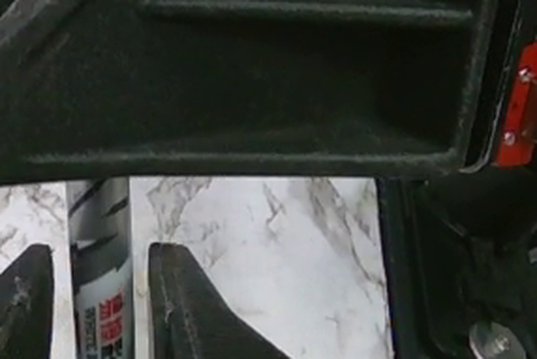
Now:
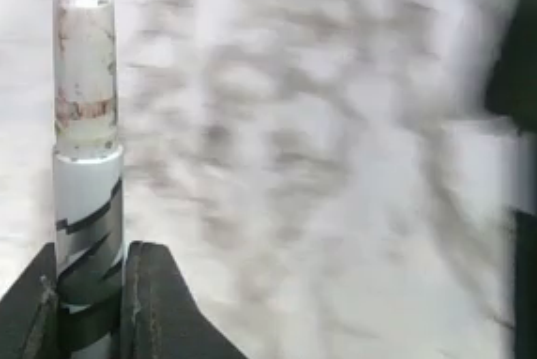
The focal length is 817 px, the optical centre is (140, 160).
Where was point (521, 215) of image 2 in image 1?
[383, 180]
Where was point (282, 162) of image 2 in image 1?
hidden
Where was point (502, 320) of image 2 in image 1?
[379, 280]
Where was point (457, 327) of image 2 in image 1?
[341, 293]
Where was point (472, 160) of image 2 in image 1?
hidden
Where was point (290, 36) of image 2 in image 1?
hidden
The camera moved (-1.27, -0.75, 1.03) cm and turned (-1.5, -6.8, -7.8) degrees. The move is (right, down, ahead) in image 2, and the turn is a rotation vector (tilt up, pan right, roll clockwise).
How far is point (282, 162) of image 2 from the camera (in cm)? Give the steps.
In image 1: hidden, so can't triangulate
Depth by eye ≈ 38.4 cm
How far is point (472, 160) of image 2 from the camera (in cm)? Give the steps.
In image 1: hidden, so can't triangulate
Depth by eye ≈ 42.9 cm
